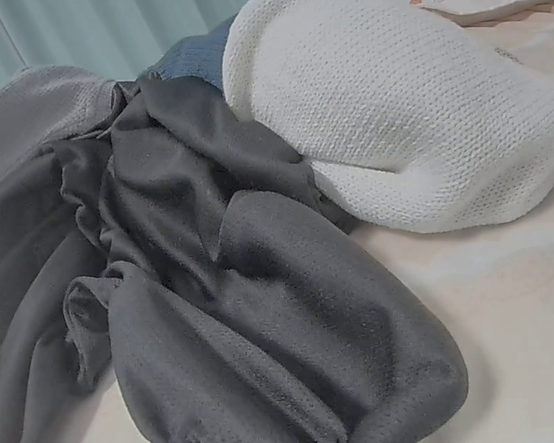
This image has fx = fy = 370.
**Question:** Now determine: pixel (350, 353) or pixel (114, 413), which is farther from the camera?
**Answer:** pixel (114, 413)

**Question:** Which one is deeper in the image, pixel (385, 142) or pixel (55, 253)?
**Answer:** pixel (55, 253)

**Question:** how far between pixel (523, 316) and pixel (39, 243)
**Answer:** about 9.8 inches

**Question:** Checking: how far is pixel (39, 243) from my camera right now?
**Answer:** about 8.4 inches

**Question:** Which is nearest the camera out of pixel (199, 141) and pixel (523, 316)?
**Answer:** pixel (523, 316)

**Question:** If you measured straight from pixel (385, 142) to pixel (350, 353) with a ruler, what would you get?
**Answer:** about 3.0 inches

